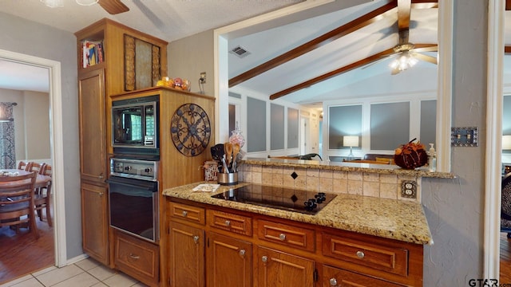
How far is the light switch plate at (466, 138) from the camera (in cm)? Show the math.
Opposite edges: (451, 136), (478, 136)
Actual span across the view ≈ 16.0 cm
Span in the image = 478 - 451 = 27 px
Focal length ≈ 240 px
Distance from the camera = focal length · actual span / span in the image = 240 · 16.0 / 27 = 142.2 cm
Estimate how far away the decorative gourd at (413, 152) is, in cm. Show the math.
Opposite edges: (395, 164), (424, 148)
Actual span across the view ≈ 22.2 cm
Span in the image = √((424 - 395)² + (164 - 148)²) = 33 px
Distance from the camera = focal length · actual span / span in the image = 240 · 22.2 / 33 = 161.5 cm
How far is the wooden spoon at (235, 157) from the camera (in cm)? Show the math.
Opposite edges: (237, 143), (233, 172)
Actual span across the view ≈ 25.5 cm
Span in the image = √((237 - 233)² + (172 - 143)²) = 29 px
Distance from the camera = focal length · actual span / span in the image = 240 · 25.5 / 29 = 211.0 cm
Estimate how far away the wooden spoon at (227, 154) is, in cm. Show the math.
Opposite edges: (228, 142), (228, 169)
Actual span across the view ≈ 23.4 cm
Span in the image = 169 - 142 = 27 px
Distance from the camera = focal length · actual span / span in the image = 240 · 23.4 / 27 = 208.0 cm
